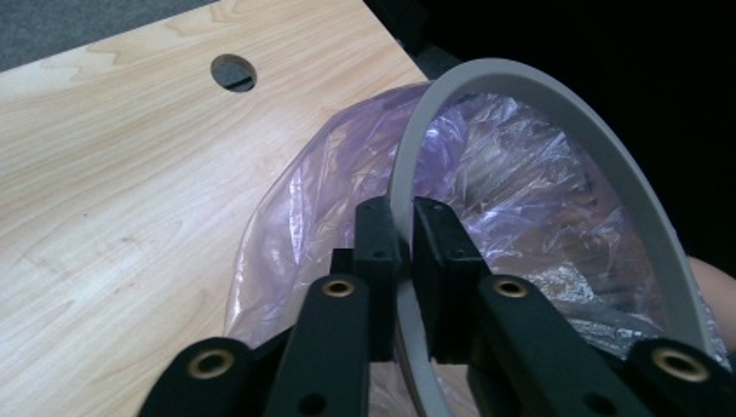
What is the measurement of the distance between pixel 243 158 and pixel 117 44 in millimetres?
163

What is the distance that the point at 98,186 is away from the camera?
0.319 meters

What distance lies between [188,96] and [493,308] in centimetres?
39.8

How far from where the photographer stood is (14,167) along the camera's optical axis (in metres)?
0.297

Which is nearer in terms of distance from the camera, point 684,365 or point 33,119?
point 684,365

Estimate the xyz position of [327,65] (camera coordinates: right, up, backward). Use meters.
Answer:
(-0.052, 0.183, -0.480)

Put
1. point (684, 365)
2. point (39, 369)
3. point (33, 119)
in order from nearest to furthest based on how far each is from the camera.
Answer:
point (684, 365) < point (39, 369) < point (33, 119)

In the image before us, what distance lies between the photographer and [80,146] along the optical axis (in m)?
0.323

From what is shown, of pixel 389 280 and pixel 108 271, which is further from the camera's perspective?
pixel 108 271

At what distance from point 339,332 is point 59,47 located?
4.168 feet

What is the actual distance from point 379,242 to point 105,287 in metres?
0.305

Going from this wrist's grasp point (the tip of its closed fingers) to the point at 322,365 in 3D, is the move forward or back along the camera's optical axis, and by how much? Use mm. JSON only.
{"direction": "back", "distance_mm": 59}

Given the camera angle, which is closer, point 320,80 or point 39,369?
point 39,369

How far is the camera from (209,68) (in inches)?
15.86

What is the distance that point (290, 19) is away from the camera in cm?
47.7

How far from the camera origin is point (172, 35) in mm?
396

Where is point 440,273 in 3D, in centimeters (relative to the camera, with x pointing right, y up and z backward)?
(1.5, -1.3, -7.8)

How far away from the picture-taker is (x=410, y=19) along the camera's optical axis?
1347 millimetres

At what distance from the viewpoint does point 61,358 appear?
273 mm

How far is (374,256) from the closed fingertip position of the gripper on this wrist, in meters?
0.034

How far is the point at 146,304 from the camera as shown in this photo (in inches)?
12.10

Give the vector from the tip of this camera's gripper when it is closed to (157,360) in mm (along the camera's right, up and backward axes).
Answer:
(-178, -114, -185)

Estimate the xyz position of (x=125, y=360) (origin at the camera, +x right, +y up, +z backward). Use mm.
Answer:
(-188, -118, -290)

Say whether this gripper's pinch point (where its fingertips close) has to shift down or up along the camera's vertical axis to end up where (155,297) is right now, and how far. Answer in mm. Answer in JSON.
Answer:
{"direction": "down", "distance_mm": 67}

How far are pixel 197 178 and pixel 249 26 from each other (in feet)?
0.674

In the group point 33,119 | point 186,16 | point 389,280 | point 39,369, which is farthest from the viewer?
point 186,16

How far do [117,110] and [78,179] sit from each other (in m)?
0.075
